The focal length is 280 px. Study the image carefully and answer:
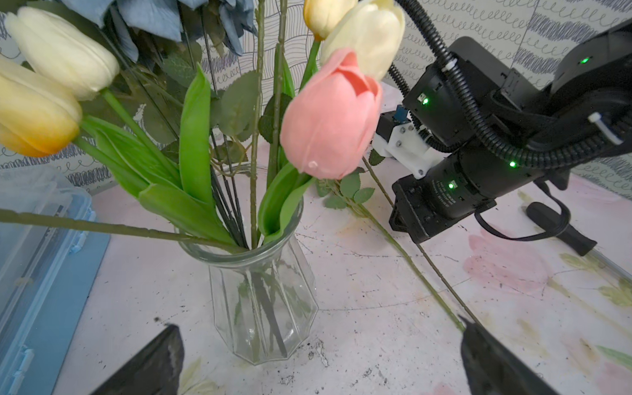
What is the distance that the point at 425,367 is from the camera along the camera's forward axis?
0.303 metres

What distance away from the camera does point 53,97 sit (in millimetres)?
122

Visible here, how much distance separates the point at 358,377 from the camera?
300 millimetres

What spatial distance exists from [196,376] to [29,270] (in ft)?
0.639

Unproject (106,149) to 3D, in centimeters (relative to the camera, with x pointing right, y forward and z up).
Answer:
(-12.2, 16.7, 2.7)

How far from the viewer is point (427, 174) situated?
296 mm

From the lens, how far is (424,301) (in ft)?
1.140

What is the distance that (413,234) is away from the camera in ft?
1.008

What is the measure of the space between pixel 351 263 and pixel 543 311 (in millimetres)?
231

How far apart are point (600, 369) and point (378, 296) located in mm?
232

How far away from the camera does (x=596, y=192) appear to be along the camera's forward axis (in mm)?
453

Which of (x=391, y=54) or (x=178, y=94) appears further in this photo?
(x=178, y=94)

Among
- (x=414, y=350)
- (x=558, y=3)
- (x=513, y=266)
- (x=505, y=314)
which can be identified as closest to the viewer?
(x=414, y=350)

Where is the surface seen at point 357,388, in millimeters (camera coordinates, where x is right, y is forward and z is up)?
(42, 293, -178)

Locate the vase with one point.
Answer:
[262,306]

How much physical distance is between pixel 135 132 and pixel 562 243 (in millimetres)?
517

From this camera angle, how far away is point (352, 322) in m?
0.334

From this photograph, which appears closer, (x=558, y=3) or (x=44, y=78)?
(x=44, y=78)
